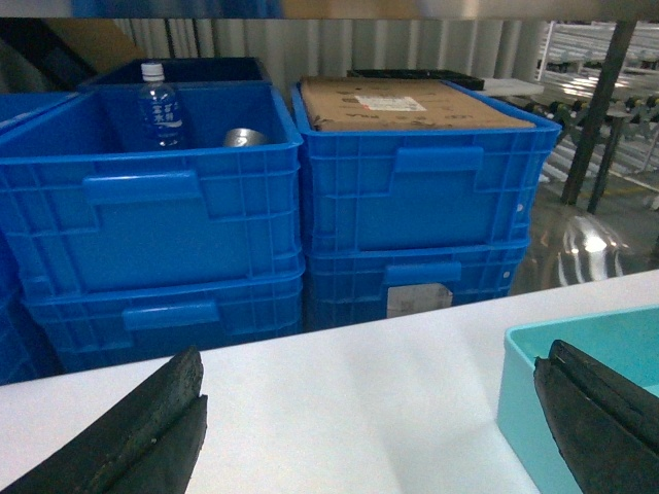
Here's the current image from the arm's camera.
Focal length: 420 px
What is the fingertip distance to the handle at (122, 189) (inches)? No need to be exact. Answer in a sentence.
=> The handle at (122, 189) sits 15 inches from the gripper's fingertips.
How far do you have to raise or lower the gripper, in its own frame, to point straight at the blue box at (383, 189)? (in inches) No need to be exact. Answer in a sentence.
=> The TCP, moving up or down in gripper coordinates to center on the blue box at (383, 189), needs to go 5 inches down.
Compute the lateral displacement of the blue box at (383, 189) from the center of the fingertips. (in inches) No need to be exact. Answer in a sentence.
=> Seen from the wrist camera, the blue box at (383, 189) is offset from the fingertips by 2 inches right.
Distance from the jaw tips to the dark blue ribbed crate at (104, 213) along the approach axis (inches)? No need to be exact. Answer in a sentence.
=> Along the tool axis, the dark blue ribbed crate at (104, 213) sits beyond the tool tip by 12 inches.
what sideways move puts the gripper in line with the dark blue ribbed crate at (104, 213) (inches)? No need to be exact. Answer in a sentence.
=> To line the gripper up with the dark blue ribbed crate at (104, 213), it needs to move 9 inches left.
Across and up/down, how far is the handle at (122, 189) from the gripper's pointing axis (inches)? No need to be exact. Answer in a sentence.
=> The sideways and vertical offset from the gripper's axis to the handle at (122, 189) is 8 inches left and 3 inches down.
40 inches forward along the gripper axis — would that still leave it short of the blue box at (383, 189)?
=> no
